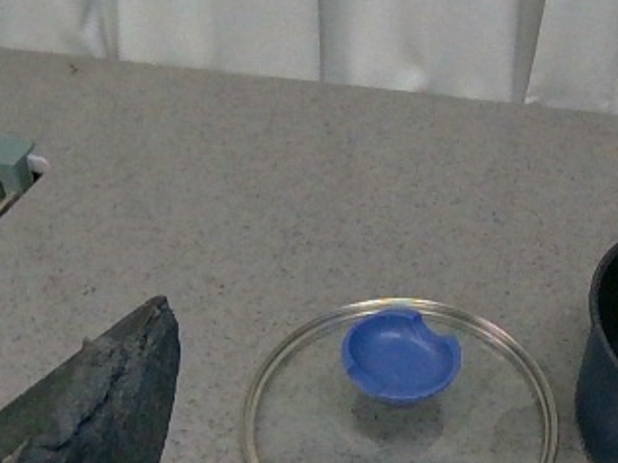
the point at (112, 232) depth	57.8 cm
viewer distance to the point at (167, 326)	9.9 cm
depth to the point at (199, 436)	43.1 cm
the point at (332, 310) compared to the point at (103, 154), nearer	the point at (332, 310)
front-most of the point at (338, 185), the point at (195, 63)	the point at (338, 185)
